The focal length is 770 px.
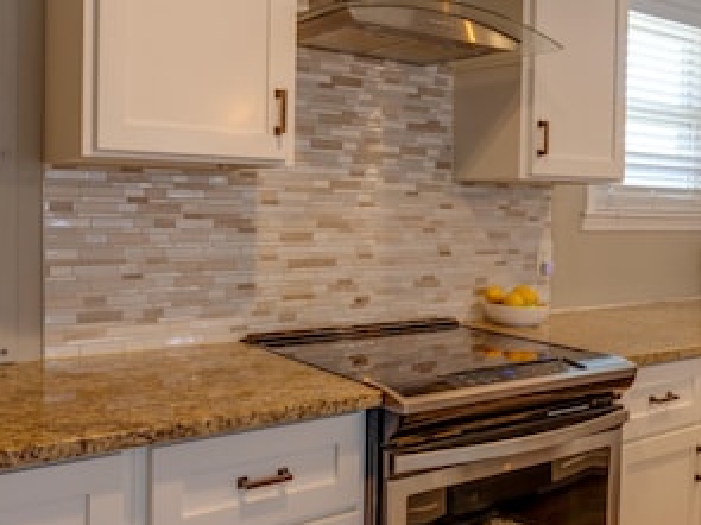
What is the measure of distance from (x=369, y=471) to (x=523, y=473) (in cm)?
42

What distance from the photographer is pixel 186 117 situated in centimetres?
165

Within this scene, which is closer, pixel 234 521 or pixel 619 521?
pixel 234 521

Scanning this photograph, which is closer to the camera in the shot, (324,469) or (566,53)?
(324,469)

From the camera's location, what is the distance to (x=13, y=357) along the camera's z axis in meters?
1.76

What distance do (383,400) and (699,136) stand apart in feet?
8.14

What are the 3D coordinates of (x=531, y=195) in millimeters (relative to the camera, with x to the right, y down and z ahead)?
(634, -237, 2691)

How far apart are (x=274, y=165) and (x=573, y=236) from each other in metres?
1.50

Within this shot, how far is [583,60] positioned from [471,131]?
405 millimetres

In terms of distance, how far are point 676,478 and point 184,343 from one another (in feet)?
4.80

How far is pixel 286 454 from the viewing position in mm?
1511

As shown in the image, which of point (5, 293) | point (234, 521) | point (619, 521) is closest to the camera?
point (234, 521)

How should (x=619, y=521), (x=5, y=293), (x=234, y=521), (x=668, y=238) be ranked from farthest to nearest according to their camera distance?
1. (x=668, y=238)
2. (x=619, y=521)
3. (x=5, y=293)
4. (x=234, y=521)

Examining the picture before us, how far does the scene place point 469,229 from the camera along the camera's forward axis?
2535mm

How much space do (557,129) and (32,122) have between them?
4.82 ft

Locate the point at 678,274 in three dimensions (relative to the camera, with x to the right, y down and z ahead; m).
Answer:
(1.42, 0.05, 3.33)

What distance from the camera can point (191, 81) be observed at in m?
1.65

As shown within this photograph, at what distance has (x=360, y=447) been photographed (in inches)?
63.6

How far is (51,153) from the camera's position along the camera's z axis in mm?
1725

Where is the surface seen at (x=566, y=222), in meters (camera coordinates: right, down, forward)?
(0.81, -0.15, 2.86)

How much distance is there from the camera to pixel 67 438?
126 cm

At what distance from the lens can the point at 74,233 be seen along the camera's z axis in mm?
1815

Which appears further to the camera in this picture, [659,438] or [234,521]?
[659,438]
